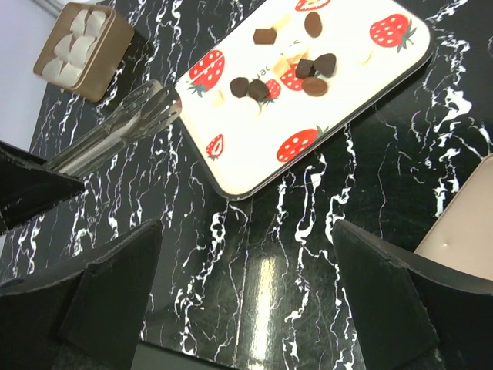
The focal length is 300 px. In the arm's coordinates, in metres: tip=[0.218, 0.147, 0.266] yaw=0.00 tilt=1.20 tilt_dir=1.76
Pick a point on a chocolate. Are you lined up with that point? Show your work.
Chocolate: at (264, 36)
Where the gripper would land if lowered vertically: (337, 256)
Error right in the picture ≈ -0.081 m
Error up in the picture ≈ 0.346 m
Picture right, in the arm's axes = (cos(yaw), sin(yaw)) = (cos(0.00), sin(0.00)) = (1.000, 0.000)
Picture up, in the arm's axes = (-sin(yaw), cos(yaw)) = (0.000, 1.000)
Move = error right × picture right + error up × picture up = -0.081 × (1.000, 0.000) + 0.346 × (0.000, 1.000) = (-0.081, 0.346) m
New position = tip + move = (0.218, 0.147) + (-0.081, 0.346) = (0.137, 0.493) m
Length of the move = √((-0.081)² + 0.346²) = 0.355 m
Lined up (within 0.02 m)? 0.355 ≥ 0.02, so no
